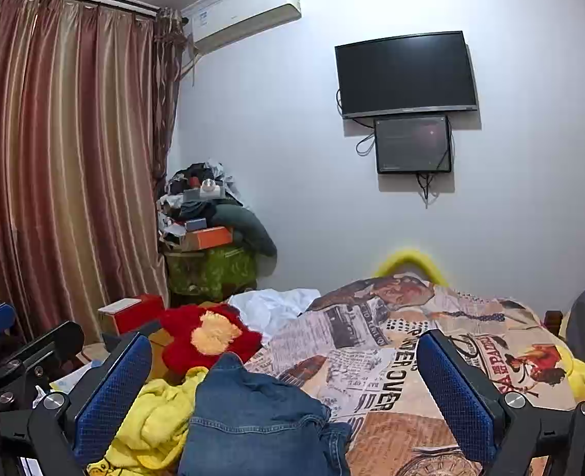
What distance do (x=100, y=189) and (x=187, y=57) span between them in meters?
1.32

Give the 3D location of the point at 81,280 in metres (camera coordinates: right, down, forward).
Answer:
(-1.197, 0.242, 1.486)

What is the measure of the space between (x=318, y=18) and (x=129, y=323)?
78.05 inches

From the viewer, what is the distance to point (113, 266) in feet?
5.55

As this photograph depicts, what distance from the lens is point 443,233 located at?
1566 millimetres

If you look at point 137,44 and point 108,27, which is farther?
point 137,44

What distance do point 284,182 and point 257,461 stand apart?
1.75 m

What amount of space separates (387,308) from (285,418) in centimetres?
53.8

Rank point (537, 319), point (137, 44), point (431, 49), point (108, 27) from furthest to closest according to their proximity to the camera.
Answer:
1. point (137, 44)
2. point (108, 27)
3. point (431, 49)
4. point (537, 319)

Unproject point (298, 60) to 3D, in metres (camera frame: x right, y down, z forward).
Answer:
(0.041, -1.116, 1.760)

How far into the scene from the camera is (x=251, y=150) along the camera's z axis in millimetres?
2054

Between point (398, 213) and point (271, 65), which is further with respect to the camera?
point (271, 65)

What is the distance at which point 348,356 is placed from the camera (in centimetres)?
70.7

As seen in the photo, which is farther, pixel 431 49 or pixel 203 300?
pixel 203 300

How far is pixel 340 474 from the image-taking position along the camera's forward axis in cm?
33.8

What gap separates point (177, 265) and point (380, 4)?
6.655 feet

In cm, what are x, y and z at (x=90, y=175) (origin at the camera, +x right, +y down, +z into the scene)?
(-123.5, -38.2, 161.8)

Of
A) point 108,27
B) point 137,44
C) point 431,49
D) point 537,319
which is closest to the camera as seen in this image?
point 537,319

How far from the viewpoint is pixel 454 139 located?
1434mm

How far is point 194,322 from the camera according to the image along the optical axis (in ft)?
2.77

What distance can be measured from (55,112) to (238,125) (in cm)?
124.4

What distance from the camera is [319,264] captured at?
197.1 cm

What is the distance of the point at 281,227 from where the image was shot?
6.719ft
